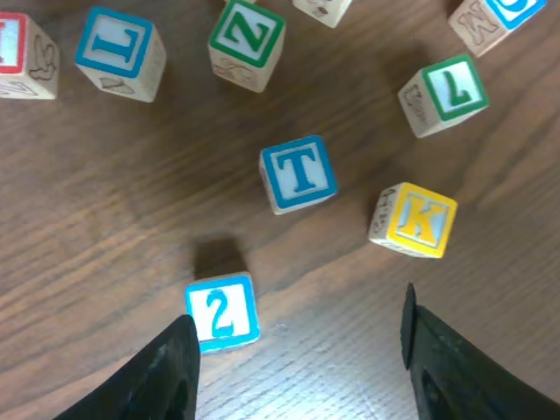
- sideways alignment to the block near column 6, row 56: left by 13.1cm
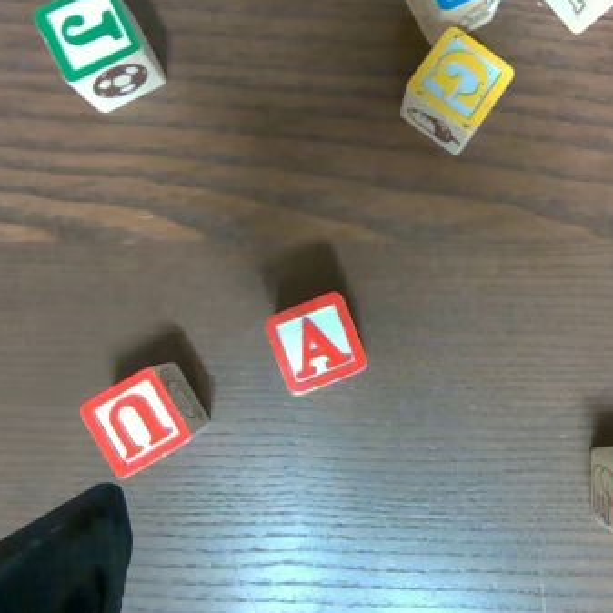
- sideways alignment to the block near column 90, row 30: left by 10.2cm
